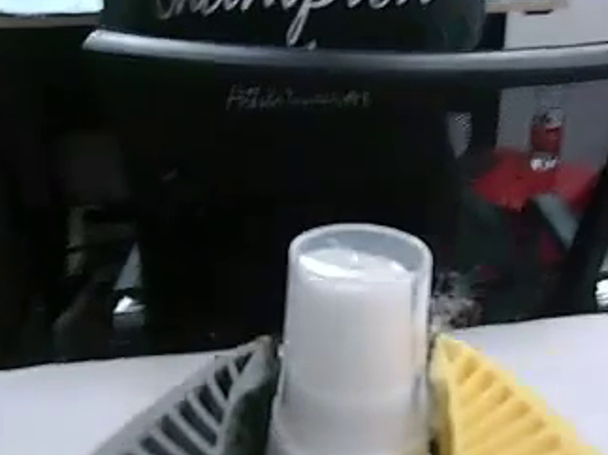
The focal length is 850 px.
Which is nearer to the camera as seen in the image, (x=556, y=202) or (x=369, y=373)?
(x=369, y=373)

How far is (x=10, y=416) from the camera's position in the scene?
1.824ft

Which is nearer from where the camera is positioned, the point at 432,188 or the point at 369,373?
the point at 369,373

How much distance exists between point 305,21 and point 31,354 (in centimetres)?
115.7

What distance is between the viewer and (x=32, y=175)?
1703 mm

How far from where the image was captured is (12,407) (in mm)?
565

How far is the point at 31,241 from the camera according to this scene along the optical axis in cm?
177.1

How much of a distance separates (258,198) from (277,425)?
0.564 metres

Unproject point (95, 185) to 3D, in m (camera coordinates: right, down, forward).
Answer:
(-0.426, -0.088, 1.771)

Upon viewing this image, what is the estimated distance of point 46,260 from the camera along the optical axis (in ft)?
5.872

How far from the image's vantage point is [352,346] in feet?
0.381

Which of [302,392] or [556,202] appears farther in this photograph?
[556,202]

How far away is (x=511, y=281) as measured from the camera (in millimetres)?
771

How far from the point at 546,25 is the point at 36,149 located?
1.203m

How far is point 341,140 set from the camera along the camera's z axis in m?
0.643

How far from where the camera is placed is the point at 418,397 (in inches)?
4.80

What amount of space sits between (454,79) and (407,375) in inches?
19.44

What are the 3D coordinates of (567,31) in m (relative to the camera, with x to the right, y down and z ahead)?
(0.646, -0.482, 2.021)

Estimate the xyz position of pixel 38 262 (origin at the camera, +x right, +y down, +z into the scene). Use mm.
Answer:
(-540, 69, 1791)

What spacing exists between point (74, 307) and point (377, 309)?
179.3 cm

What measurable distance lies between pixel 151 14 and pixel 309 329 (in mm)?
734
